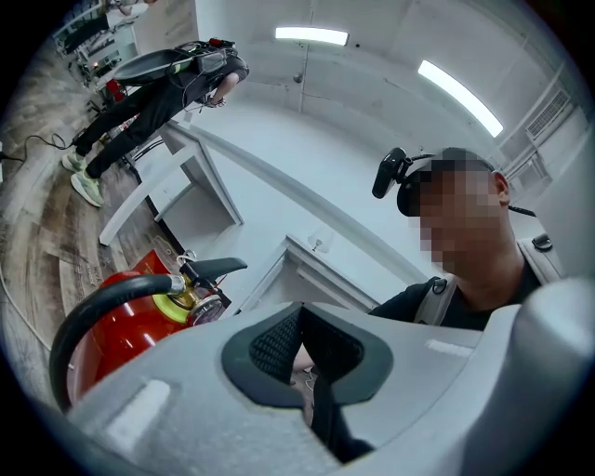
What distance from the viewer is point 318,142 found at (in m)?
1.89

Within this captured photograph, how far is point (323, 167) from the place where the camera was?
5.520 feet

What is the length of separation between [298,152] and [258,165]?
1.867 feet

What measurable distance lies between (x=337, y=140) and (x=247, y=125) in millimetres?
1526

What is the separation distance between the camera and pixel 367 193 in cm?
160.5

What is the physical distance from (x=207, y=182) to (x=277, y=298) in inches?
43.17

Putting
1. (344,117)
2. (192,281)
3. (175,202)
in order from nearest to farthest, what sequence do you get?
(192,281) → (175,202) → (344,117)

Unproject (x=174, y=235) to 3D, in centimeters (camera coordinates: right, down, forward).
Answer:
(-140.9, 0.9, 128.4)

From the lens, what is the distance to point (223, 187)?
885mm

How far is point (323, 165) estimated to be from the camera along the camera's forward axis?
1.70 meters

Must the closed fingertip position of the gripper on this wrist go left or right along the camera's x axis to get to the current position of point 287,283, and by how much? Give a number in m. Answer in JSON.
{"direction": "left", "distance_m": 0.111}

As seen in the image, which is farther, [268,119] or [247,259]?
[268,119]

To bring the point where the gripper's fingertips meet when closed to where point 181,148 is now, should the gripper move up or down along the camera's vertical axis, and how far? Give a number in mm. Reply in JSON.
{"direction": "up", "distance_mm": 548}

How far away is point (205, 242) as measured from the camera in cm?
130.3

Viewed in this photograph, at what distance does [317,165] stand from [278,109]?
1823 millimetres

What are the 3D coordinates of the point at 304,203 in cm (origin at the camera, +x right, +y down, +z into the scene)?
(6.2, -36.6, 159.4)

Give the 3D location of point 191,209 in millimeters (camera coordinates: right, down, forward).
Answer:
(-1266, -299, 1418)

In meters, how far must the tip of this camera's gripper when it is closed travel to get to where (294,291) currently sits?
1.20

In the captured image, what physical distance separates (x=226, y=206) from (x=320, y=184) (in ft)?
3.42

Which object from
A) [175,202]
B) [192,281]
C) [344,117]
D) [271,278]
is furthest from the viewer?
[344,117]

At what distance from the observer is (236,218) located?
127.3 centimetres

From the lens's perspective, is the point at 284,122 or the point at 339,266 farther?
the point at 284,122

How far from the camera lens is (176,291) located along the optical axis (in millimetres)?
84

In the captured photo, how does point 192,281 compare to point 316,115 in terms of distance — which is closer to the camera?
point 192,281

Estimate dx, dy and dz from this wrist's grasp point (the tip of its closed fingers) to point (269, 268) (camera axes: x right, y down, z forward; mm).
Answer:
(-174, 132, 648)

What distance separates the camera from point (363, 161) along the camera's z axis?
184.2 centimetres

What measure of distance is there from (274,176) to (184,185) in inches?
49.52
